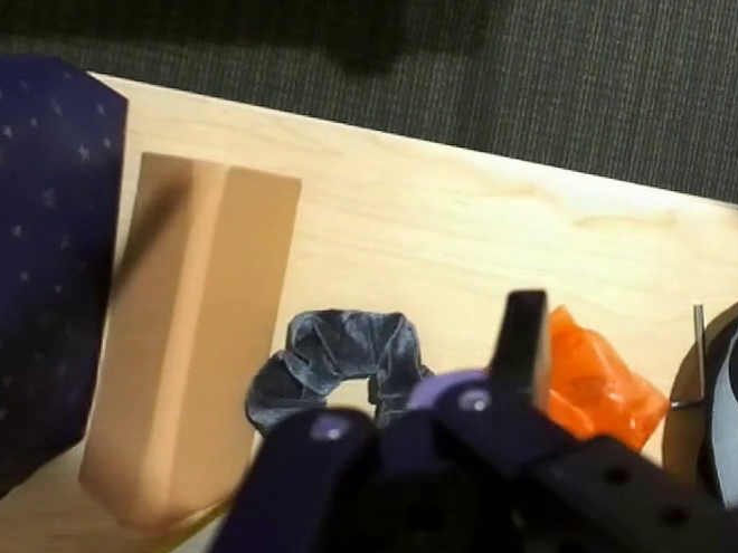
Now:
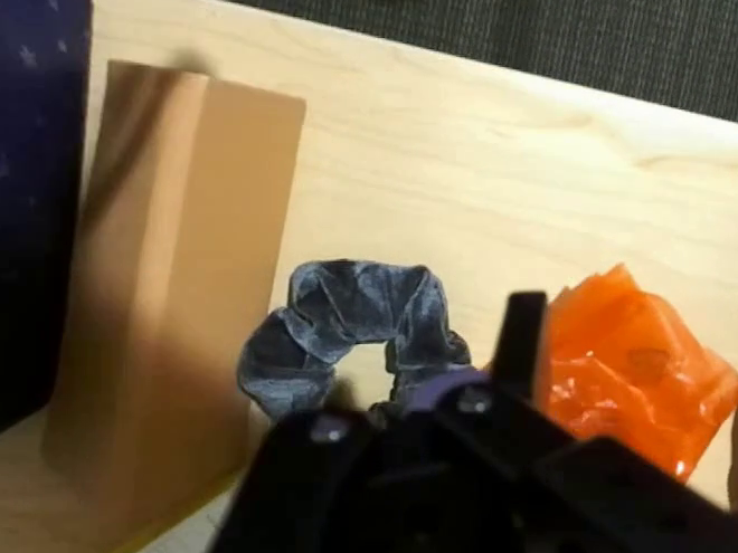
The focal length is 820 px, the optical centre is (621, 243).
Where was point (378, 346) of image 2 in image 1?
[362, 381]
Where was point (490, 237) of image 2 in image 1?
[454, 287]
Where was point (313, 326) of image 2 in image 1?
[309, 364]
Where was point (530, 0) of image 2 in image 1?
[490, 77]
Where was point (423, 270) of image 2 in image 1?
[399, 316]
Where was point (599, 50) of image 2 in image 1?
[555, 121]
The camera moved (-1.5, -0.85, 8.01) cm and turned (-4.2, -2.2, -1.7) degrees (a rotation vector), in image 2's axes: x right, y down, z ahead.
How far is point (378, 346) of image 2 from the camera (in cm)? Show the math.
Same point in image 1: (362, 381)
Lens distortion: small
Without the rotation = (362, 381) rotated by (4.2, 2.2, 1.7) degrees = (395, 312)
Shift in y = 312 - 346 = -34 px
Pixels from centre = 312 - 243 = 69 px
Depth = (focal length · move down - pixels from centre · move ahead) / shift = (820 · (-0.85) - 69 · 8.01) / (-34) = (-697 - 552.69) / (-34) = -1249.69 / (-34) = 36.8 cm
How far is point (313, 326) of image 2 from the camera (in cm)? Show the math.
Same point in image 1: (309, 364)
Lens distortion: small
Without the rotation = (309, 364) rotated by (4.2, 2.2, 1.7) degrees = (344, 293)
Shift in y = 293 - 326 = -33 px
Pixels from centre = 293 - 243 = 50 px
Depth = (focal length · move down - pixels from centre · move ahead) / shift = (820 · (-0.85) - 50 · 8.01) / (-33) = (-697 - 400.5) / (-33) = -1097.5 / (-33) = 33.3 cm
